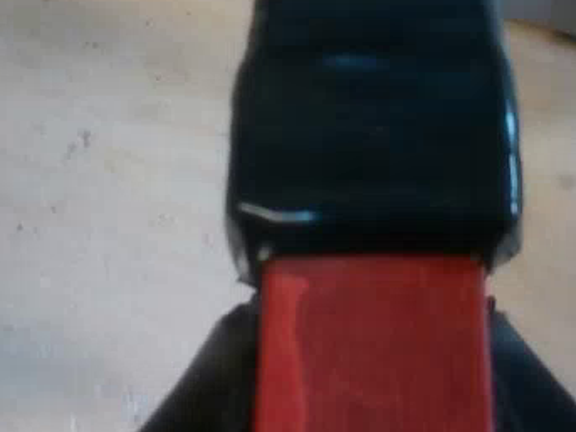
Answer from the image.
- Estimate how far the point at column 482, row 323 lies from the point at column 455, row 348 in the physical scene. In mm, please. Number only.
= 3
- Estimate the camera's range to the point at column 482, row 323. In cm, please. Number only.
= 8.8
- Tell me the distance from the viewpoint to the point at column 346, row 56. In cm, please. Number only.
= 9.7
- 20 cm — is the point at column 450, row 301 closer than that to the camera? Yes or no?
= Yes.
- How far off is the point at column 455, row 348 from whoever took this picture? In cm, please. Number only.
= 8.7
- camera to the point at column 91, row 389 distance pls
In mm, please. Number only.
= 276
